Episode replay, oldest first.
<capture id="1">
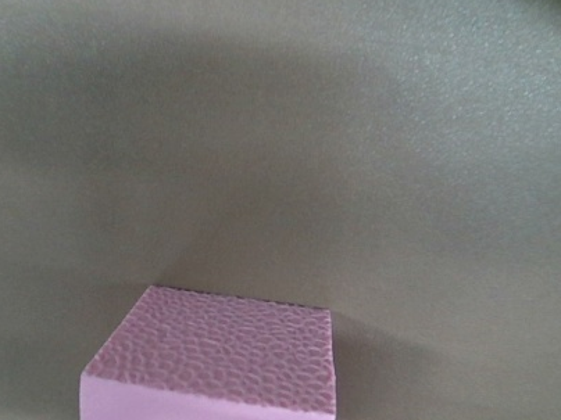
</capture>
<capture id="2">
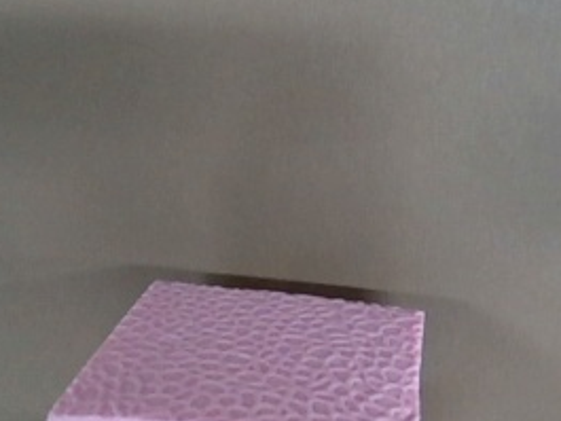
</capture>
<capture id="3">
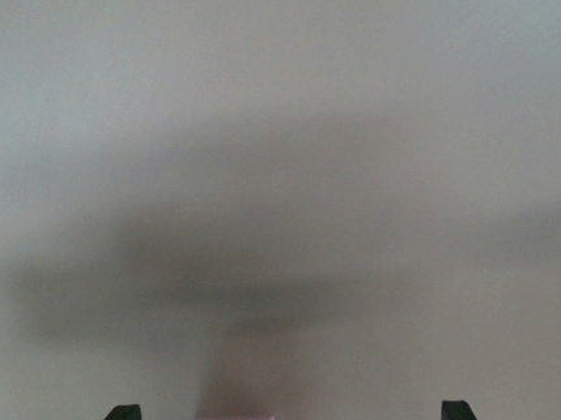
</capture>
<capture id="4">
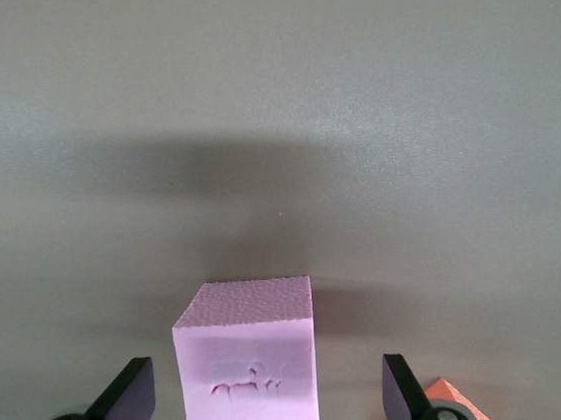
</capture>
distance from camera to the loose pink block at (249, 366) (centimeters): 16.5
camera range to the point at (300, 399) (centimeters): 16.5
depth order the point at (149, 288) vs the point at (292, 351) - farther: point at (149, 288)
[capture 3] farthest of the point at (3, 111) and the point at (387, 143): point at (3, 111)
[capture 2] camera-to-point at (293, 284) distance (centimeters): 19.6
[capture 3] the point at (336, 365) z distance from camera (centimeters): 32.7
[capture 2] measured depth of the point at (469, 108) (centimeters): 18.1
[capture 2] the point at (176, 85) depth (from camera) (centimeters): 18.7
